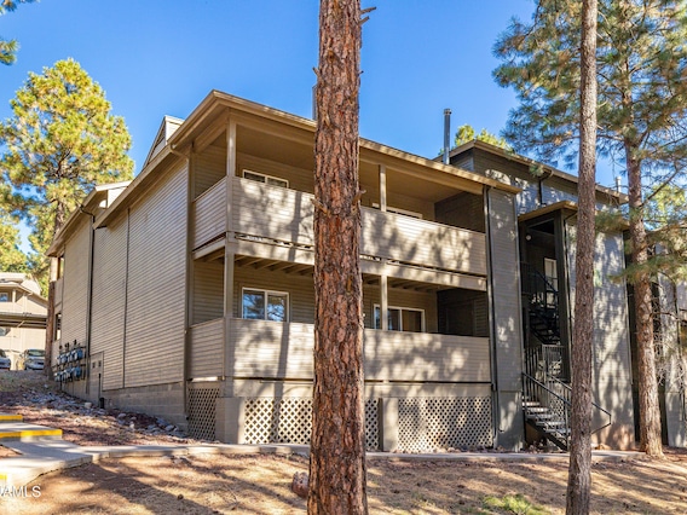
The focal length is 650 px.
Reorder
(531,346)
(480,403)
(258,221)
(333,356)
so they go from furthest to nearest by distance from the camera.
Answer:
1. (531,346)
2. (480,403)
3. (258,221)
4. (333,356)

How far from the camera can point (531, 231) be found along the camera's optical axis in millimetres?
19106

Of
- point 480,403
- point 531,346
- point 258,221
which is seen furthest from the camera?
point 531,346

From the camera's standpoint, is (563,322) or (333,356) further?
(563,322)

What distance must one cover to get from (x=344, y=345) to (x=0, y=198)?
24.0 m

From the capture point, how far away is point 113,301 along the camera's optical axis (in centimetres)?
1785

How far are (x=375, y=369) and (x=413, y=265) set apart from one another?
9.64 feet

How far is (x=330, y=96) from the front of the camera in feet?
20.7

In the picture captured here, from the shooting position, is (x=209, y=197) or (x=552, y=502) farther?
(x=209, y=197)

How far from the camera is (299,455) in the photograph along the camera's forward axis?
1029 centimetres

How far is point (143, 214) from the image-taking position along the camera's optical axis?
16501 millimetres

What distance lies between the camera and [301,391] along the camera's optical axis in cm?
1266

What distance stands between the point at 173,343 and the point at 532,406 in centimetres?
908

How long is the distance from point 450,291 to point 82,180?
16.3m

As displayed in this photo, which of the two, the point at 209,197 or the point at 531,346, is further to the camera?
the point at 531,346

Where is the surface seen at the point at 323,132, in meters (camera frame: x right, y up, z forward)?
(-0.19, 1.20, 6.25)

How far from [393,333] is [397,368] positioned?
2.48 ft

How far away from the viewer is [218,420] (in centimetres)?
1178

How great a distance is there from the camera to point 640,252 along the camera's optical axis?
1555 centimetres

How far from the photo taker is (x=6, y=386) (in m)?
20.0

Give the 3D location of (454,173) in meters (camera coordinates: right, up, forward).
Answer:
(2.71, 2.06, 16.01)

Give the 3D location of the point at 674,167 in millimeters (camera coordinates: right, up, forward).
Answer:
(7857, 2141, 15602)

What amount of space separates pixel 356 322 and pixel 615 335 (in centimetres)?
1520
